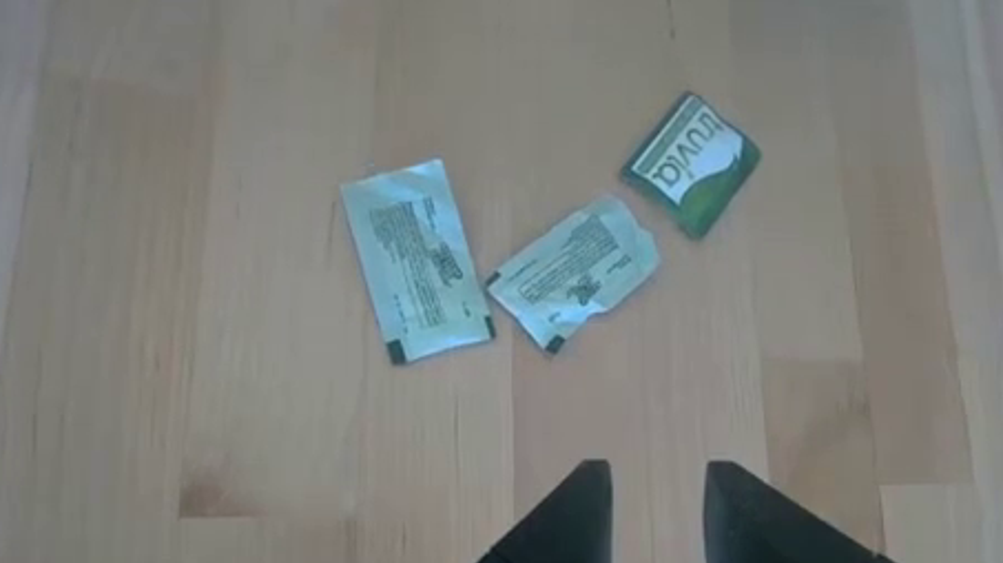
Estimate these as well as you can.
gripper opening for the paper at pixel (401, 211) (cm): 3.3
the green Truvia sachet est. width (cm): 3.8
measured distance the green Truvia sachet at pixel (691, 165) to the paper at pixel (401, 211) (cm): 11.1
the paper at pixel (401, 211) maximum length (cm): 6.1
